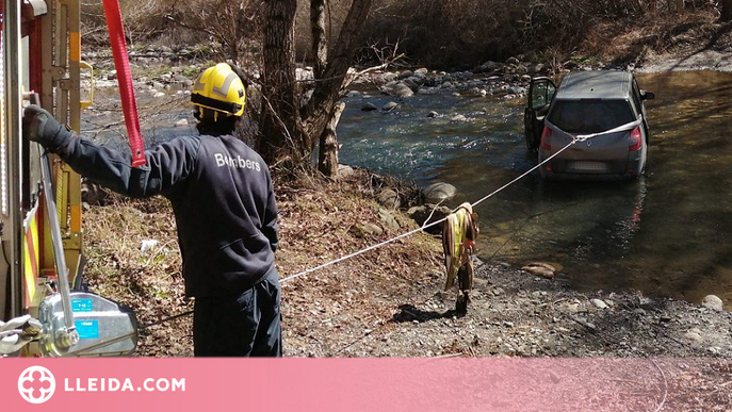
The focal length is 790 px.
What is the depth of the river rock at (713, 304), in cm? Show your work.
Edge pixels: (701, 300), (723, 306)
True size: about 25.8 cm
Size in the image = sqrt((723 - 701)^2 + (306 - 300)^2) = 23 px
Depth = focal length * true size / size in the image = 790 * 25.8 / 23 = 886.2 cm
